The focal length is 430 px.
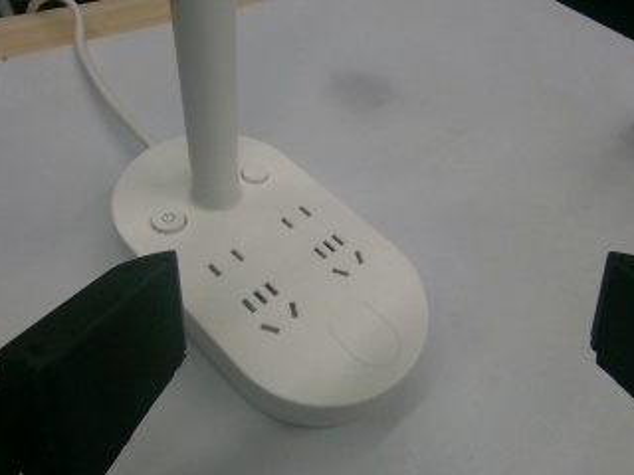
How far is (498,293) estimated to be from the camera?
25.0 cm

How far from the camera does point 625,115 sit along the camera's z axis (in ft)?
1.27

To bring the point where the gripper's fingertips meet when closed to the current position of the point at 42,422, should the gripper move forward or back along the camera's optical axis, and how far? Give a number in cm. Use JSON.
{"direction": "back", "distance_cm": 5.4}

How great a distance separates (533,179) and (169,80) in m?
0.28

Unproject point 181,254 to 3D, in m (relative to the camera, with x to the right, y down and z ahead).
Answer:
(-0.062, 0.008, 0.202)

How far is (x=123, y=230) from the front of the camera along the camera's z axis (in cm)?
20.6

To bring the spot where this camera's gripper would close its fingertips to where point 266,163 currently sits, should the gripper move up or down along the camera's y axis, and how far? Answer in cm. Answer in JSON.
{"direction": "up", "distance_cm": 4.9}

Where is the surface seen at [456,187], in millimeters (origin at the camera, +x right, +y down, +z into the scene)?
(100, -36, 300)

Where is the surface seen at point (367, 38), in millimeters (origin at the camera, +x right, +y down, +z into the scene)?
(48, -189, 404)

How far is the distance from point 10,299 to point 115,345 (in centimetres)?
18.1

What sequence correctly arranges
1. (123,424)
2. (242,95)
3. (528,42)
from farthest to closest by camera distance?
(528,42) > (242,95) > (123,424)

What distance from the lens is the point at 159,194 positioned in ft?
0.72

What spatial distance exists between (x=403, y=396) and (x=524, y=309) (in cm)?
9.5

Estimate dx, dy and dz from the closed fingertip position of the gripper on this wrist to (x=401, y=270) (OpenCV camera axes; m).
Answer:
(0.024, 0.009, 0.101)

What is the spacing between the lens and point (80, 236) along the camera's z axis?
23.6 centimetres

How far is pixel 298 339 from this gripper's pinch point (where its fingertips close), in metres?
0.08

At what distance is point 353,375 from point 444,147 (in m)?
0.21

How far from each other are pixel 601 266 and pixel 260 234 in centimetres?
22.6

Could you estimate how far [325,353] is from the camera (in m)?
0.18

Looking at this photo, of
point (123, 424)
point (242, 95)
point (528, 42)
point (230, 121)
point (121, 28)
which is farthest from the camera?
point (528, 42)

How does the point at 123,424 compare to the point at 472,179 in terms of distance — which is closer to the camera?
the point at 123,424

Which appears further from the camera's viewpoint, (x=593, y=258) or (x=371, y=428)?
(x=593, y=258)

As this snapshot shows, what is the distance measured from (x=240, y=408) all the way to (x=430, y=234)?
0.15 meters

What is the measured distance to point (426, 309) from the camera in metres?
0.20

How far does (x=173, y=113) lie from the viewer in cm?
30.6

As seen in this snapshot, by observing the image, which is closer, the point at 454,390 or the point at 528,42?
the point at 454,390

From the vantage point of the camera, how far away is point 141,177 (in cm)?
22.7
